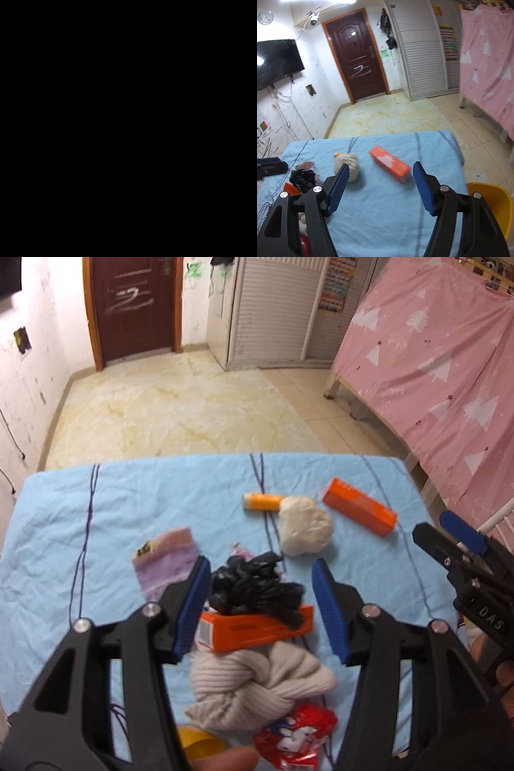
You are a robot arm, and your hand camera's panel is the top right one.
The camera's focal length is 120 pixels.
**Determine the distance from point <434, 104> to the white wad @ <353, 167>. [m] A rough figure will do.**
The direct distance between point <434, 104> and the white wad @ <353, 167> works out to 1.9 metres.

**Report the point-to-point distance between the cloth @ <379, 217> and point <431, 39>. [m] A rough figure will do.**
The actual distance between the cloth @ <379, 217> and point <431, 39> is close to 2.2 metres.

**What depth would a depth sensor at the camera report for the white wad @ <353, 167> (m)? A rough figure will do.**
By my estimate, the white wad @ <353, 167> is 0.2 metres from the camera.

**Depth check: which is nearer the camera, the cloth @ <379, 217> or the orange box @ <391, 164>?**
The nearer to the camera, of the cloth @ <379, 217> and the orange box @ <391, 164>, is the cloth.

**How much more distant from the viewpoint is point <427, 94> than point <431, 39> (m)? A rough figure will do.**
Seen from the camera, point <427, 94> lies further off than point <431, 39> by about 0.6 metres.

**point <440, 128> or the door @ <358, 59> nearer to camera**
Of the door @ <358, 59> and point <440, 128>, the one nearer the lens is point <440, 128>.

